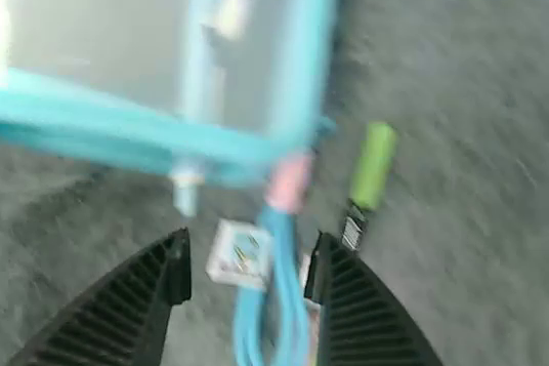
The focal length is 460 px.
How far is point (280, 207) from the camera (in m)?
0.23
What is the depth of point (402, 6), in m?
0.22
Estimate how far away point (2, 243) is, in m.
0.23
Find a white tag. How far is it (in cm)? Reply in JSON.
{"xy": [240, 255], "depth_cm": 23.6}
